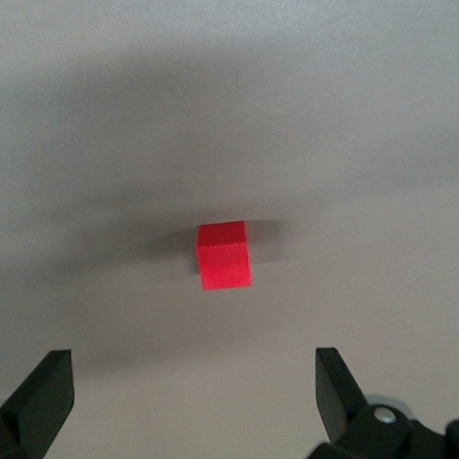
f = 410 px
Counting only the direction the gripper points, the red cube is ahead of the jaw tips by 12.0 centimetres.
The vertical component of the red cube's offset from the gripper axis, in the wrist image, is 1.3 centimetres up.
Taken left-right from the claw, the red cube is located 1.3 centimetres to the right.
